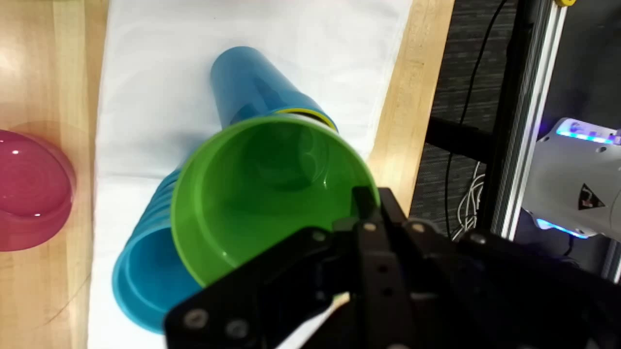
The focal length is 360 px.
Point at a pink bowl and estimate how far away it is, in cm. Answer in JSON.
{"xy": [34, 194], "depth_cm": 37.6}
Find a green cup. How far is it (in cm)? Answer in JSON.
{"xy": [233, 203], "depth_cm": 22.9}
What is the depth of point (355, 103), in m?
0.43
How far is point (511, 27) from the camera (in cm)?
151.9
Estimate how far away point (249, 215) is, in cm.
23.3
